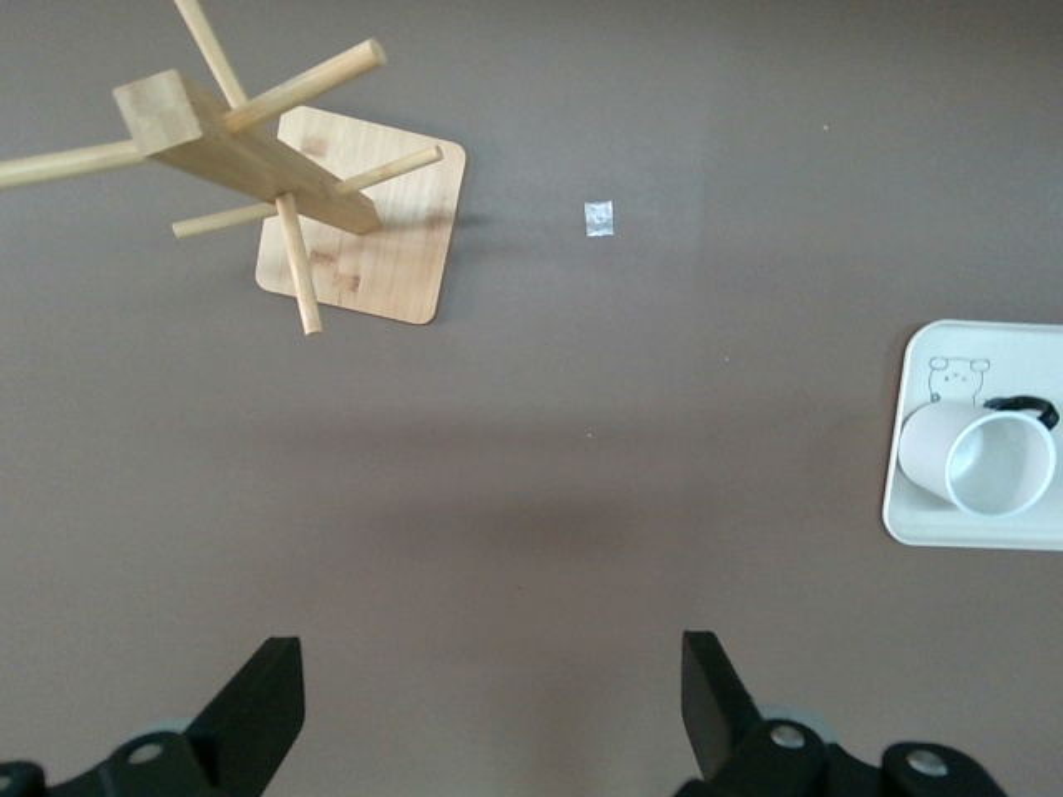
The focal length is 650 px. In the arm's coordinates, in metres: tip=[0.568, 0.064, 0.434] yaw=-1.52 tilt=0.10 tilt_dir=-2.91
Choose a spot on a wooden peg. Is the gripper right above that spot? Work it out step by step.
Wooden peg: pixel (286, 203)
Spot straight below the gripper: (517, 386)
Gap right in the picture ≈ -0.121 m
Gap up in the picture ≈ 0.138 m
Picture right, in the arm's axes = (cos(yaw), sin(yaw)) = (cos(-1.52), sin(-1.52)) = (0.051, -0.999)
Picture up, in the arm's axes = (-sin(yaw), cos(yaw)) = (0.999, 0.051)
Move = gap right × picture right + gap up × picture up = -0.121 × (0.051, -0.999) + 0.138 × (0.999, 0.051) = (0.132, 0.128) m
Goal = tip + move = (0.568, 0.064) + (0.132, 0.128) = (0.700, 0.192) m
Length of the move = √(0.132² + 0.128²) = 0.184 m
Lined up (within 0.02 m)? 0.184 ≥ 0.02, so no
